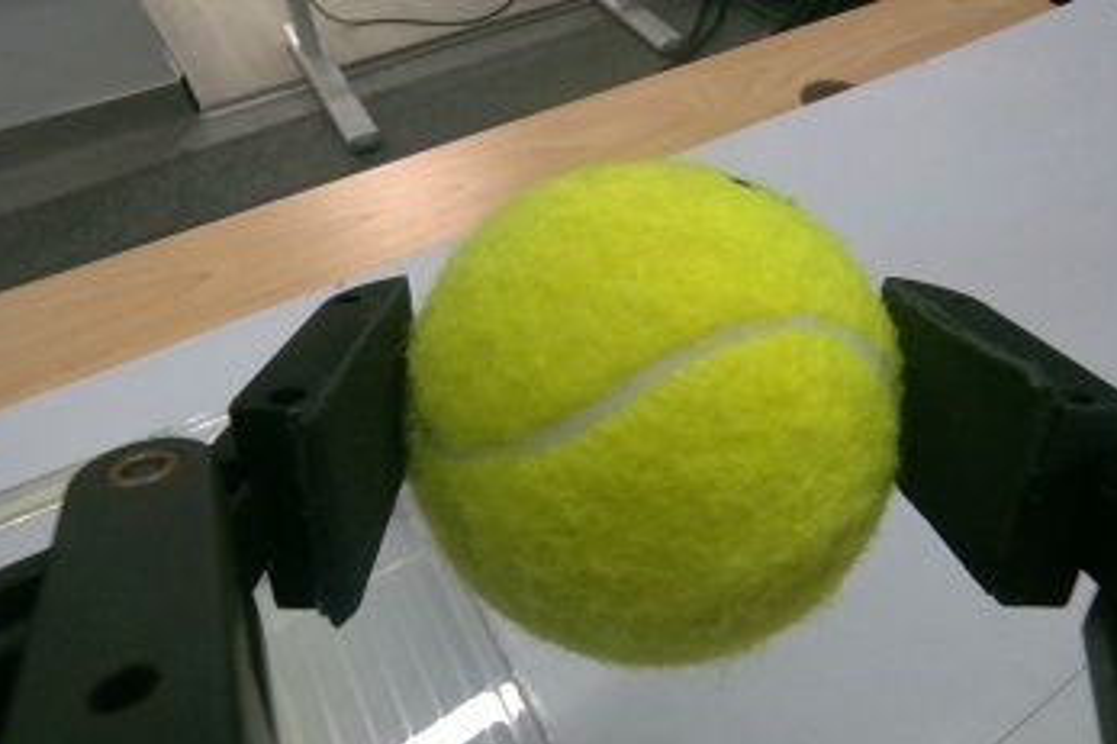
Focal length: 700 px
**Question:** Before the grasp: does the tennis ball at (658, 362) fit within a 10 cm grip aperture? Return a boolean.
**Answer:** true

